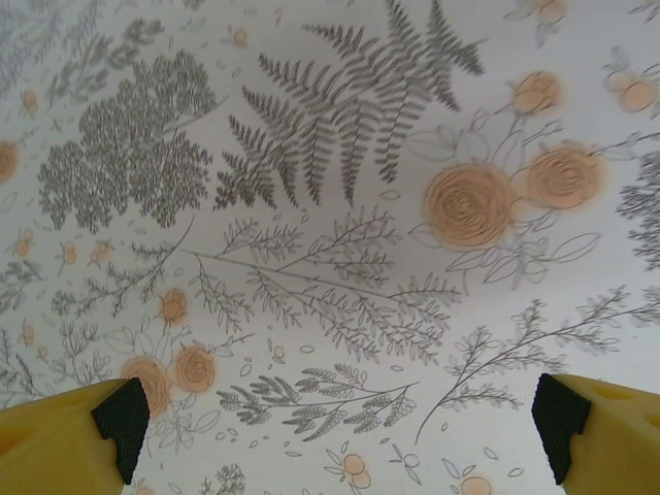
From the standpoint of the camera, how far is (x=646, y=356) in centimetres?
16.2

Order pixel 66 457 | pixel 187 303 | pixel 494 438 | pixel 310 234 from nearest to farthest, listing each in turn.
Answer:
pixel 66 457, pixel 494 438, pixel 310 234, pixel 187 303

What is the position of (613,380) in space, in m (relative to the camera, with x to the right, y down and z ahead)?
(0.116, 0.055, 0.165)

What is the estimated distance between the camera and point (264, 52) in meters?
0.224

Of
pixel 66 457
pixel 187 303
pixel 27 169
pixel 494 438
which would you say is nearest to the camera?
pixel 66 457

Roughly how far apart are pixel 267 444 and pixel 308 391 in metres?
0.040

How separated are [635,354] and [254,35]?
244 mm

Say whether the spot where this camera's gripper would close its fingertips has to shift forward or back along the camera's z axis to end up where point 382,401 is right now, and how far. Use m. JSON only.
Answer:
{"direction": "forward", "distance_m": 0.104}

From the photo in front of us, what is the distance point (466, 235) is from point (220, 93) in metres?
0.161

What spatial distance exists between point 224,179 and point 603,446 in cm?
20.8

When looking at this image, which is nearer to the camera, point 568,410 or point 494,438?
point 568,410

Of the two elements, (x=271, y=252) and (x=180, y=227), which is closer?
(x=271, y=252)

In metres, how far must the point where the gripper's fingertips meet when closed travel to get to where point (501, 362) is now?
0.115

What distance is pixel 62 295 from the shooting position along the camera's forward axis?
0.273 meters

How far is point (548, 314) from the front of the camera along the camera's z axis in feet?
0.571

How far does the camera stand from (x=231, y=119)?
23.1cm

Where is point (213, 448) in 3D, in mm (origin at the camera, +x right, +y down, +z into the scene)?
(-69, 115, 229)

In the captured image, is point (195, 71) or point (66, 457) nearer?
point (66, 457)

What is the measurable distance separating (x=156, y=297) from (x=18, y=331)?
13.0 cm

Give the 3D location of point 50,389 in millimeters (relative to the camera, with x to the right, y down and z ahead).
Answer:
(-196, 98, 274)

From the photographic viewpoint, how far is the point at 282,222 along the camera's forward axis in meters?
0.218

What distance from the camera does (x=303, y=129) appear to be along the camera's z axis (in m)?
0.215

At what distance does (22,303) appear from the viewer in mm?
286

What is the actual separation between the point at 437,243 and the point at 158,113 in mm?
188

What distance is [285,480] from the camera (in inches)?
8.41

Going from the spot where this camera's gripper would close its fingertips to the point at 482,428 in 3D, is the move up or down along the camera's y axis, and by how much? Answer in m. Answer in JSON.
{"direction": "down", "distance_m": 0.048}

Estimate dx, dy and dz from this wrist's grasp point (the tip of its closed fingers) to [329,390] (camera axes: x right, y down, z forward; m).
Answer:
(-0.004, 0.039, 0.113)
